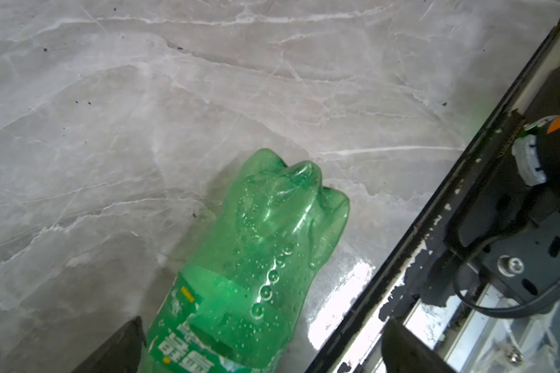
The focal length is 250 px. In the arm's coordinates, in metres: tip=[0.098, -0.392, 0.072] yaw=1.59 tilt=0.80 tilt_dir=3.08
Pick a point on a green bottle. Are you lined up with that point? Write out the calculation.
Green bottle: at (223, 325)
Spot straight below the gripper: (260, 333)
Offset right in the picture ≈ -0.014 m
Offset up in the picture ≈ 0.003 m
Picture right, in the arm's axes = (cos(yaw), sin(yaw)) = (cos(1.59), sin(1.59)) = (-0.019, 1.000)
Picture up, in the arm's axes = (-sin(yaw), cos(yaw)) = (-1.000, -0.019)
Move = offset right * picture right + offset up * picture up = -0.014 * (-0.019, 1.000) + 0.003 * (-1.000, -0.019) = (-0.003, -0.014) m
Target = tip + move = (0.098, -0.392) + (-0.003, -0.014) = (0.095, -0.406) m
Distance to move = sqrt((-0.003)^2 + (-0.014)^2) = 0.014 m
Lined up (within 0.02 m)? 0.014 < 0.02, so yes
